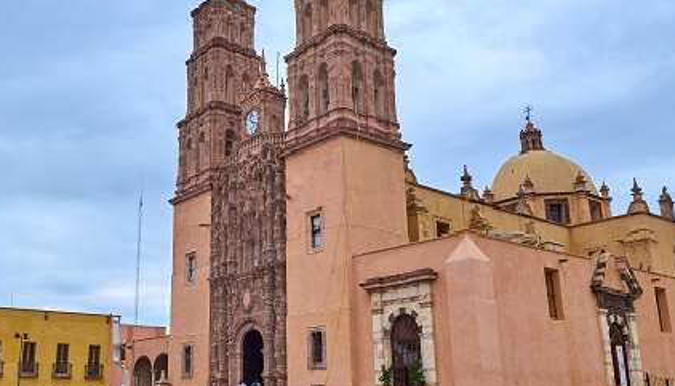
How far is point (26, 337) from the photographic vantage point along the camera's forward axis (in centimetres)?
4068

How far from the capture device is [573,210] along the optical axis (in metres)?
45.7

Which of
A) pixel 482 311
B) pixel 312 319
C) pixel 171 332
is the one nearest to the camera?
pixel 482 311

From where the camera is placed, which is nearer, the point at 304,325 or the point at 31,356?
the point at 304,325

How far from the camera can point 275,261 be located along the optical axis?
3213 centimetres

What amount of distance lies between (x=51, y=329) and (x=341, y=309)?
21027 mm

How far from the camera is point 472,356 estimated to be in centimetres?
2430

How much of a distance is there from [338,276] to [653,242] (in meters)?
19.3

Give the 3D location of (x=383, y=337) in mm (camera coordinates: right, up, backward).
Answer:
(1485, -4800, -26988)

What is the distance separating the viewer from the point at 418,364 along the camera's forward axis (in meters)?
25.7

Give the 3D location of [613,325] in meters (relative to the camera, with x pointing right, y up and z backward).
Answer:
(10.04, -4.83, -30.39)

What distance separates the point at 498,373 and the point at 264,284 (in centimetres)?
1138

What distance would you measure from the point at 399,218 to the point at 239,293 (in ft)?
27.0

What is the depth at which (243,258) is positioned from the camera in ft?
112

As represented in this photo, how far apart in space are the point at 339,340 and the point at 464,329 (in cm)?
532

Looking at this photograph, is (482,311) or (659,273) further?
(659,273)

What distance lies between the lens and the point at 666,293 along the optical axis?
115ft

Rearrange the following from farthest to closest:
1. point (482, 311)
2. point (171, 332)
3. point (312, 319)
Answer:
1. point (171, 332)
2. point (312, 319)
3. point (482, 311)

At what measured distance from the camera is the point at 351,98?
3063cm

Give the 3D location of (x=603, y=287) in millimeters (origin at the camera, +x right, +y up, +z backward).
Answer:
(9518, -3361, -29746)

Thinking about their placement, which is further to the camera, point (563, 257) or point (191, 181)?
point (191, 181)

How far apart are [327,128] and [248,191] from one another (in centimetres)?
605

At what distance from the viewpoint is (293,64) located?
3312cm
